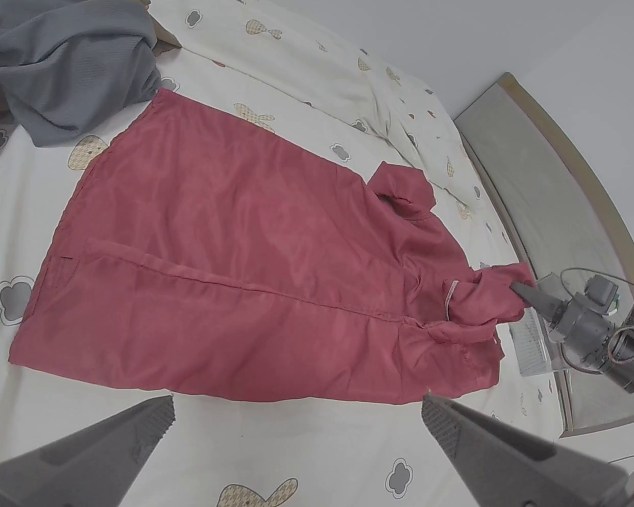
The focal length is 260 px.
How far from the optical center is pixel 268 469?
187mm

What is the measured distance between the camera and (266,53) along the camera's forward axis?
18.77 inches

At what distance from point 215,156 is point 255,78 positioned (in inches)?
11.69

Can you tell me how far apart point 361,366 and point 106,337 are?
9.21 inches

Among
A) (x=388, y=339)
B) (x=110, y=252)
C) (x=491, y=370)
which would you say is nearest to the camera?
(x=110, y=252)

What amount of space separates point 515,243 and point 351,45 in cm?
92.7

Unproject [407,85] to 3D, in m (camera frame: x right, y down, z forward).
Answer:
(0.359, -0.656, 0.926)

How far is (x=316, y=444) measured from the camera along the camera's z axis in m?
0.221

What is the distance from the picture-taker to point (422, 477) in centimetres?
26.1

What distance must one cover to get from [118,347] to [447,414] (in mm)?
206

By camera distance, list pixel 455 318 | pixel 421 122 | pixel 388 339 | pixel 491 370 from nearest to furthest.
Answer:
pixel 388 339 < pixel 455 318 < pixel 491 370 < pixel 421 122

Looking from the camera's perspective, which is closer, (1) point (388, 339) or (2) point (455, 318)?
(1) point (388, 339)

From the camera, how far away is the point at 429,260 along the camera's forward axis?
44.2 centimetres

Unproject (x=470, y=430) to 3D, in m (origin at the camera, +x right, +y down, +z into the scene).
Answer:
(0.046, 0.050, 0.062)

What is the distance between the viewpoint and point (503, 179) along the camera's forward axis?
1.000 metres

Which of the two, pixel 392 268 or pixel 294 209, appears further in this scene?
pixel 392 268

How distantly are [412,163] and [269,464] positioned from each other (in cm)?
68.2

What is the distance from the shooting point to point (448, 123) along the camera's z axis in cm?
85.5

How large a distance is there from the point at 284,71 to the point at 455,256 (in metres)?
0.502

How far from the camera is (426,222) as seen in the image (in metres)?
0.417

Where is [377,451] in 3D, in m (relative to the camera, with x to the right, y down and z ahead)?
(0.072, 0.219, 0.250)

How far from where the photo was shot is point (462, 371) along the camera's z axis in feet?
1.186

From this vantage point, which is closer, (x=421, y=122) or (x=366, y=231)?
(x=366, y=231)
